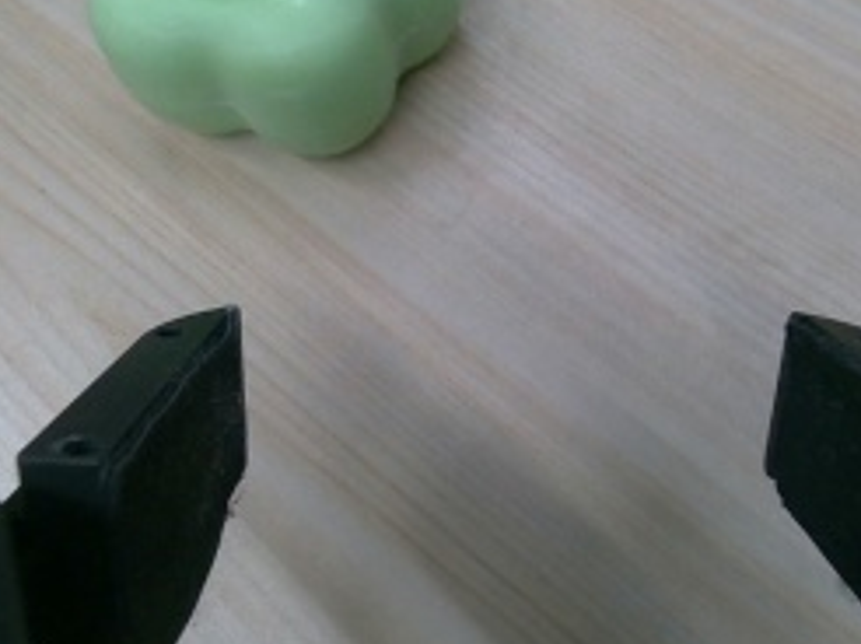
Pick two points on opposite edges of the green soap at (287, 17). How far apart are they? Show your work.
Actual size ≈ 6.2 cm
Opposite edges: (92, 17), (456, 17)
Size in pixels = 456 - 92 = 364 px
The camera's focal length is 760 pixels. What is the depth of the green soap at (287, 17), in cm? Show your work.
Depth = focal length · actual size / size in pixels = 760 · 6.2 / 364 = 12.9 cm
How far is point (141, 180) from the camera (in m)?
0.15
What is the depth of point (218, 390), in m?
0.08
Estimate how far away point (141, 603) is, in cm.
6.6
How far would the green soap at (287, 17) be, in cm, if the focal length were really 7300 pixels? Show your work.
Depth = focal length · actual size / size in pixels = 7300 · 6.2 / 364 = 124.3 cm
